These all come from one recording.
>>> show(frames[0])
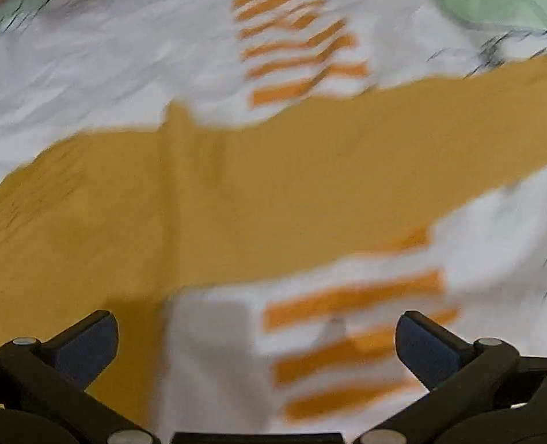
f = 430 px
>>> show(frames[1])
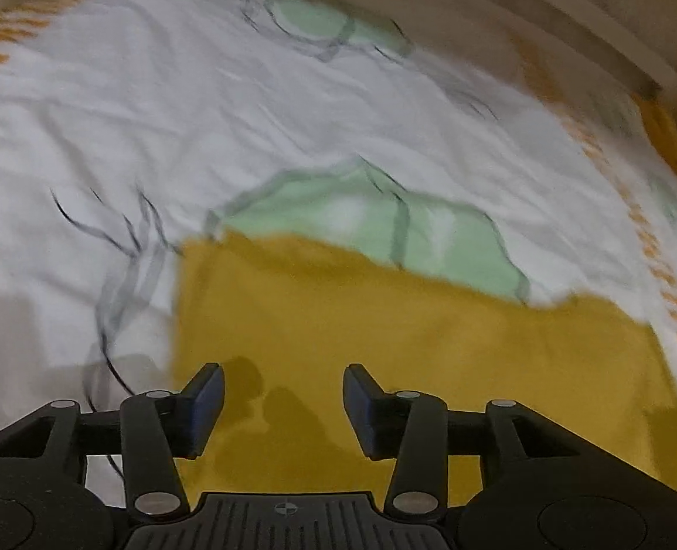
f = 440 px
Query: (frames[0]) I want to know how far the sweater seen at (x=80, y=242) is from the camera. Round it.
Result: 26 centimeters or so.
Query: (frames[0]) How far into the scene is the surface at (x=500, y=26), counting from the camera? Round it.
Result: 29 centimeters, roughly.
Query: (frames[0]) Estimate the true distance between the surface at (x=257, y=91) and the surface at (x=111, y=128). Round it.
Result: ~12 centimeters
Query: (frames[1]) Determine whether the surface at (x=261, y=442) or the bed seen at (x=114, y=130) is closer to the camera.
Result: Pretty sure it's the surface at (x=261, y=442).
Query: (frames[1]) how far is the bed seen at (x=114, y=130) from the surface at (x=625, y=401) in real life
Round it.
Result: roughly 43 centimeters
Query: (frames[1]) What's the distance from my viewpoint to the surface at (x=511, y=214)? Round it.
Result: The depth is 36 centimeters.
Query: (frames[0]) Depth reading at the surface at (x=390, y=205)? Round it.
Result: Roughly 23 centimeters.
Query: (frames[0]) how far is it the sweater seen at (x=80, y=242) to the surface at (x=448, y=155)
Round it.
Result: 23 centimeters or so.
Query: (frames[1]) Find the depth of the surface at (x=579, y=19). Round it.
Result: It's 76 centimeters away.
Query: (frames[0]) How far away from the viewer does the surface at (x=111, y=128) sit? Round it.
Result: About 31 centimeters.
